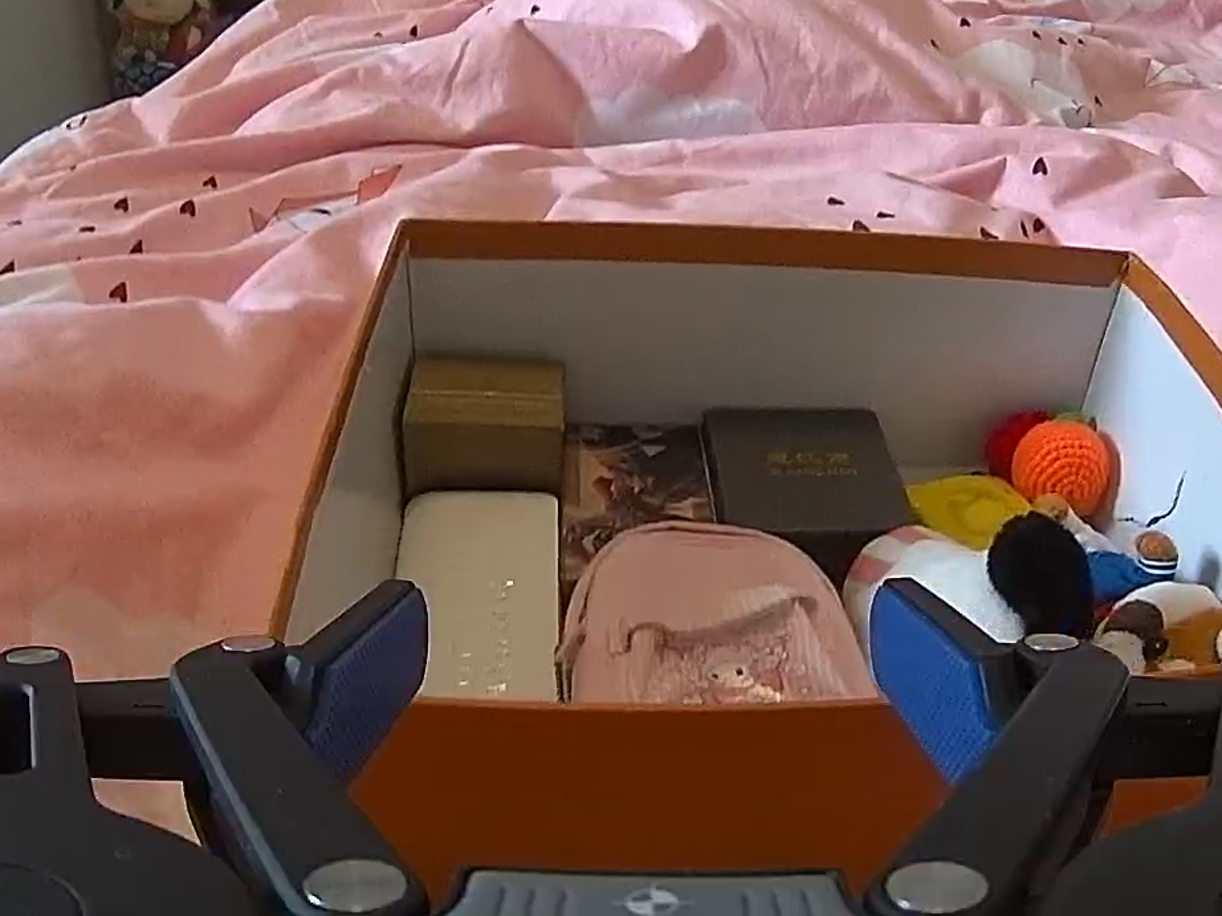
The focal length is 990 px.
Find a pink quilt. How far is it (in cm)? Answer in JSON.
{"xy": [45, 418], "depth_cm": 28.2}
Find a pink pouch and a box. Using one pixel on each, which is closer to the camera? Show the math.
Pink pouch: pixel (679, 610), depth: about 27.4 cm
Box: pixel (480, 418), depth: about 34.5 cm
Compare the depths: 27.4 < 34.5
Closer to the camera: pink pouch
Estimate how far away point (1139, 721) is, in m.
0.084
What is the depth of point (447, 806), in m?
0.198
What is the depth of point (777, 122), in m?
0.701
